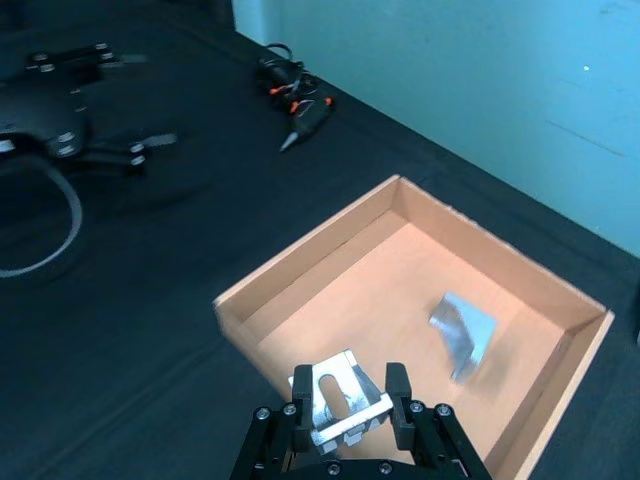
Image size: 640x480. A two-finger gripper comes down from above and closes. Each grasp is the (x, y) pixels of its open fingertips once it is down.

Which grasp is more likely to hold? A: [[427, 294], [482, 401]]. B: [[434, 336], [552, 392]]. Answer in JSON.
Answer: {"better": "A", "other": "slips"}

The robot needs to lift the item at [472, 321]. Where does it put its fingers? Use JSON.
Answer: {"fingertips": [[436, 345], [492, 337]]}

